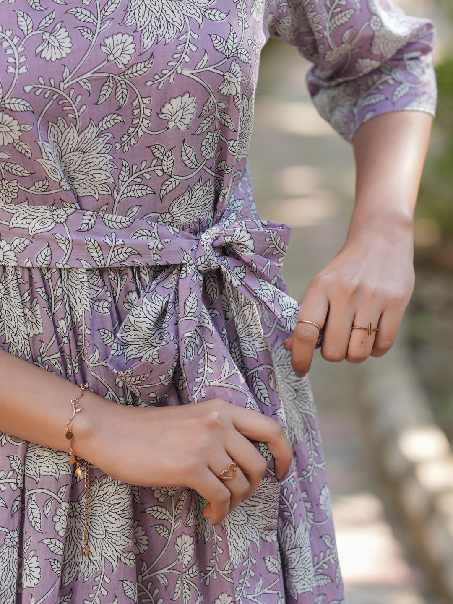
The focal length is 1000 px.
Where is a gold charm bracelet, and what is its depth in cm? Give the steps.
Position in the image: (78, 463)
Edge pixels: (80, 385), (86, 555)
Apparent span = sqrt((86 - 80)^2 + (555 - 385)^2) = 170 px
Real span: about 11.3 cm
Distance from the camera = focal length * real span / apparent span = 1000 * 11.3 / 170 = 66.5 cm
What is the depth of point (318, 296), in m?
0.72
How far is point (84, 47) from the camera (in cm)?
64.4
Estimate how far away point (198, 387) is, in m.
0.69
